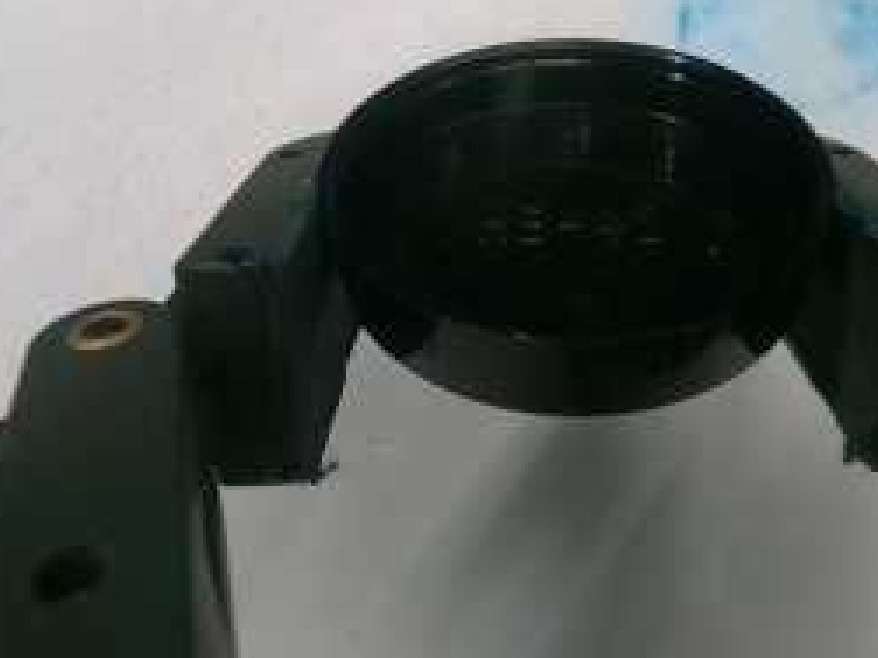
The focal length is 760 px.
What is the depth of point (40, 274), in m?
0.161
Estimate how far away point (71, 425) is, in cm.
6.2
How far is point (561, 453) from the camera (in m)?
0.128
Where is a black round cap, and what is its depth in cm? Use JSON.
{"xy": [575, 194], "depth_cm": 10.5}
